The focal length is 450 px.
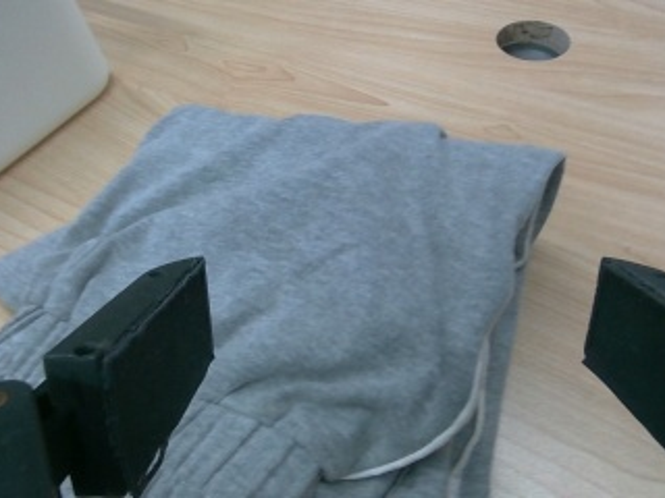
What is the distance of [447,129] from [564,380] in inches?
6.13

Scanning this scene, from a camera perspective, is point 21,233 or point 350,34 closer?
point 21,233

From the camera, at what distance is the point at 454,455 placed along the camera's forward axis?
15.1 centimetres

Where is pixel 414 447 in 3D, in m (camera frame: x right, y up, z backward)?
(0.025, -0.061, -0.137)

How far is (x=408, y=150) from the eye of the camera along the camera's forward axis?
0.182 m

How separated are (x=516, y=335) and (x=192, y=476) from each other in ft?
0.446

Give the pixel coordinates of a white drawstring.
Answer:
(476, 399)

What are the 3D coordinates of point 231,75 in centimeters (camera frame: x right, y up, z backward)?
(-7.1, 12.3, -32.4)

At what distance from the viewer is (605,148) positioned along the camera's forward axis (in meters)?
0.242

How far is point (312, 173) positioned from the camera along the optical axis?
177mm

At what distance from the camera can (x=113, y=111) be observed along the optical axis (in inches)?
12.51

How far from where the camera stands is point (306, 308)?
0.519 ft

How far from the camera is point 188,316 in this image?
0.280 ft

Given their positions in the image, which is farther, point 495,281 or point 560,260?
point 560,260

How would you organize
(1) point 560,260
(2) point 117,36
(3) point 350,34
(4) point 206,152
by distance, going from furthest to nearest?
(2) point 117,36 > (3) point 350,34 > (4) point 206,152 > (1) point 560,260

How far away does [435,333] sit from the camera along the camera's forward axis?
14.9 cm

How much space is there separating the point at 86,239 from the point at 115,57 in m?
0.207

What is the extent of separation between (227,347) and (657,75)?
0.302 metres
